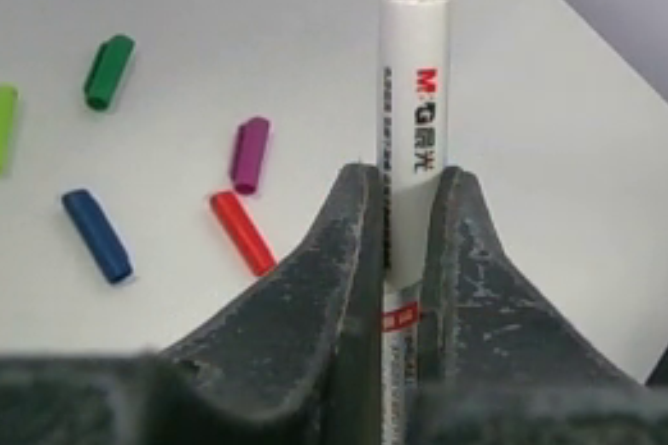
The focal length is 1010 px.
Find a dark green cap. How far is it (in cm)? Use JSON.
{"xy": [108, 70], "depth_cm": 46.2}
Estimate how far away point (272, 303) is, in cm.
9.5
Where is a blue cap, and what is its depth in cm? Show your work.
Position in the image: (98, 236)
Edges: (72, 189), (125, 280)
Apparent size = sqrt((125 - 72)^2 + (280 - 189)^2) = 105 px
Real size ≈ 4.4 cm
Depth = focal length * real size / apparent size = 1010 * 4.4 / 105 = 42.3 cm
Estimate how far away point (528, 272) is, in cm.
53.5
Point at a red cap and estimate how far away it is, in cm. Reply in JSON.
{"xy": [241, 231], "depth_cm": 44.5}
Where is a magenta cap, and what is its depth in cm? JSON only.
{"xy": [249, 152], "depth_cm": 47.7}
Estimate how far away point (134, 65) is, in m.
0.48
